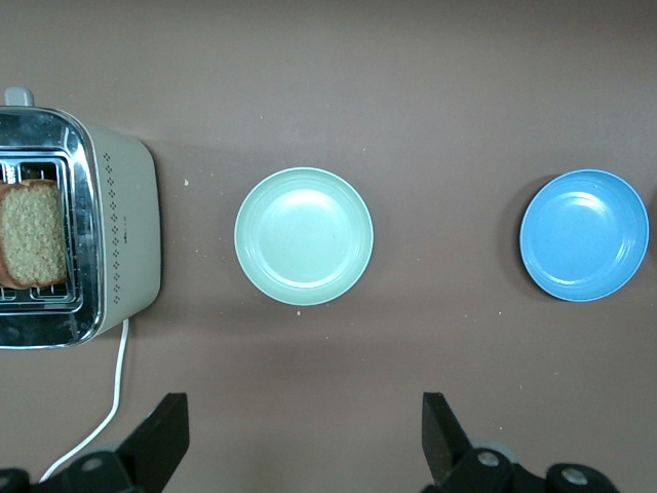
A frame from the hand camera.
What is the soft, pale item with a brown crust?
A slice of bread

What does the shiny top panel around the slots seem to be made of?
It seems to be made of polished metal.

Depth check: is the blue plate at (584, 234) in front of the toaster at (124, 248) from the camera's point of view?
no

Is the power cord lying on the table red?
No, the power cord is white.

